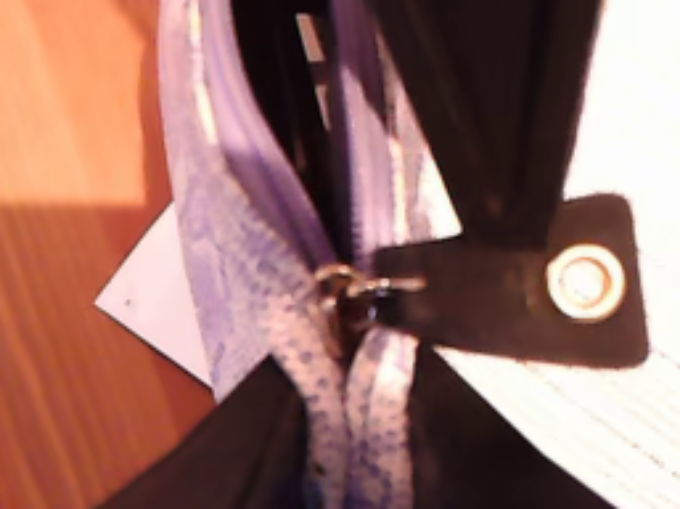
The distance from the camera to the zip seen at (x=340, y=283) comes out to 0.113 metres.
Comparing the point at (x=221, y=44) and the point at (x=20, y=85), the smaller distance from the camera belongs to the point at (x=221, y=44).
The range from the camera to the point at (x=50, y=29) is 0.305 metres.
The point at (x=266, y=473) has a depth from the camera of 0.095 metres.
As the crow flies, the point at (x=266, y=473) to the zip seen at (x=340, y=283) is 0.026 metres.
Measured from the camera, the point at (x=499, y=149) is 0.110 metres away.
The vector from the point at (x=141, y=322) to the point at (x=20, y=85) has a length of 0.083 metres.
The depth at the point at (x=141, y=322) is 0.297 metres.
